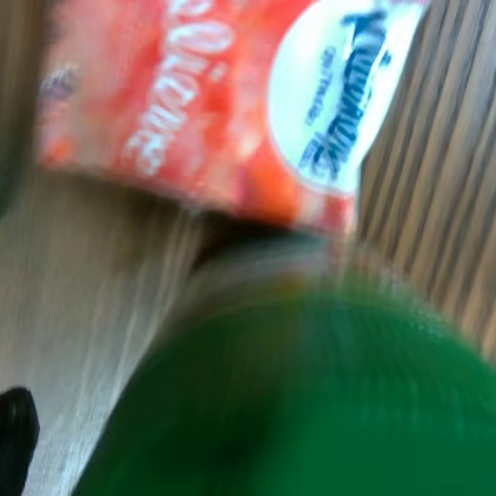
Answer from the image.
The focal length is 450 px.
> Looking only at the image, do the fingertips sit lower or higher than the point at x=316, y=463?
The fingertips are higher in the image.
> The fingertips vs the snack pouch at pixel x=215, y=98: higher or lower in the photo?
In the photo, the fingertips appear lower than the snack pouch at pixel x=215, y=98.
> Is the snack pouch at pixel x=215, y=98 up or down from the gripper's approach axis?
It's up in the gripper's frame.
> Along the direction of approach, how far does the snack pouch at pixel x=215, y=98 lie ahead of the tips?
Around 22mm to go.
